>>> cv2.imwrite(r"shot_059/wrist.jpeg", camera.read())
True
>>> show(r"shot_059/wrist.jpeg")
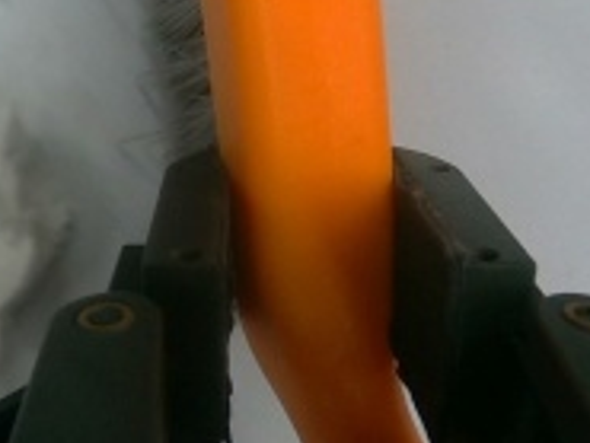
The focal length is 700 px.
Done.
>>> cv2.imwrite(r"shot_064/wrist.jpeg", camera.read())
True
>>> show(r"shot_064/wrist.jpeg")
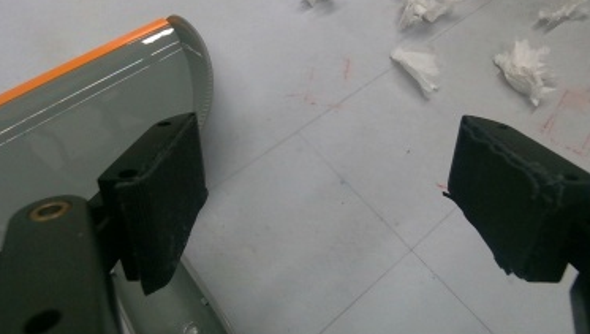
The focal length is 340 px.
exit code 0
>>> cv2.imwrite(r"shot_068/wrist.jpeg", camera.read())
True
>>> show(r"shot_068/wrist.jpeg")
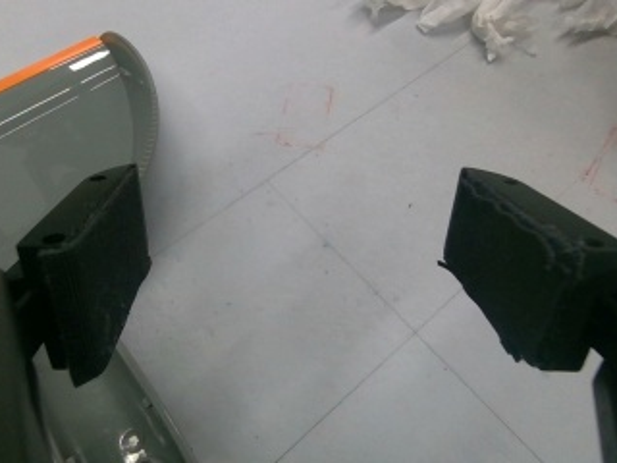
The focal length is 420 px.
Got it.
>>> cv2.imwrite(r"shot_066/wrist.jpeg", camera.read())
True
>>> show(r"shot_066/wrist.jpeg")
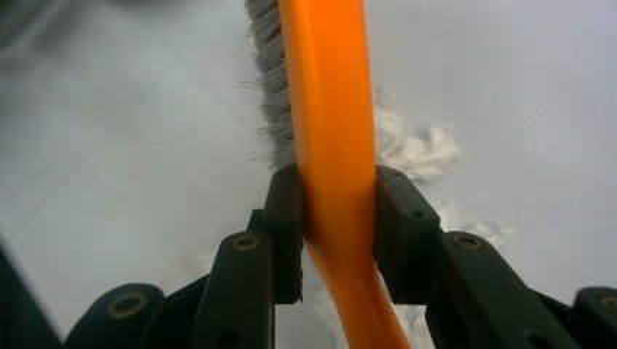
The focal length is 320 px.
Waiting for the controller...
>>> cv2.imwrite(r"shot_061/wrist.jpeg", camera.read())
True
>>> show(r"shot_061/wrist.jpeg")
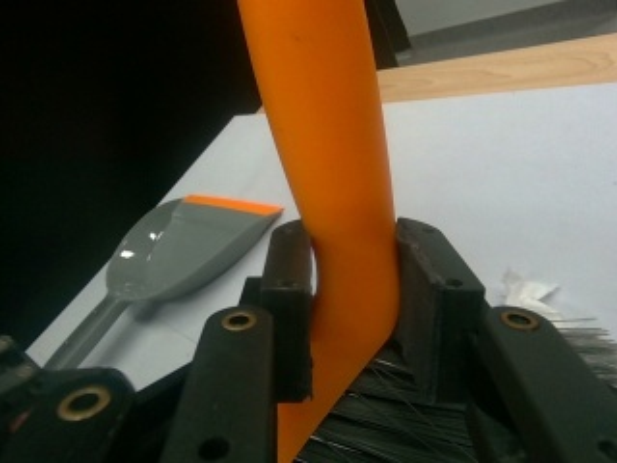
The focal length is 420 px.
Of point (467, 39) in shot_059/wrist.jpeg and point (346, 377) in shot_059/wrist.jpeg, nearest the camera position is point (346, 377) in shot_059/wrist.jpeg.
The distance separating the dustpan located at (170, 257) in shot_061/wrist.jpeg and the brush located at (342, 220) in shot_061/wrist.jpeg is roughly 39 centimeters.
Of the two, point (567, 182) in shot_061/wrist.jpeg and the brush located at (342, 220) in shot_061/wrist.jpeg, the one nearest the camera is the brush located at (342, 220) in shot_061/wrist.jpeg.
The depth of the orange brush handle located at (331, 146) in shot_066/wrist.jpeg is 9 centimeters.
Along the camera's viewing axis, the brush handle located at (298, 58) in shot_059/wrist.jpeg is 9 centimeters out.
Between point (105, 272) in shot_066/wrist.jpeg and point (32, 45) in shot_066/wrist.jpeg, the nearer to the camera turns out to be point (105, 272) in shot_066/wrist.jpeg.
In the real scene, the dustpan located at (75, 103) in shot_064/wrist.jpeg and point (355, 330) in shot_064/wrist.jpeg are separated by 21 centimeters, point to point.
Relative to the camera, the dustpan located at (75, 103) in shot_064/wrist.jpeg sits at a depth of 22 centimeters.
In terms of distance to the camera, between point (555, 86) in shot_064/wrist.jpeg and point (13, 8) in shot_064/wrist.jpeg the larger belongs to point (13, 8) in shot_064/wrist.jpeg.
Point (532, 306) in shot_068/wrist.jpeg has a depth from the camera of 8 centimeters.
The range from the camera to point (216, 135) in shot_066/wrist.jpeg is 22 centimeters.
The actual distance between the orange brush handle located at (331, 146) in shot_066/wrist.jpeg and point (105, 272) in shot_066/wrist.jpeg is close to 22 centimeters.
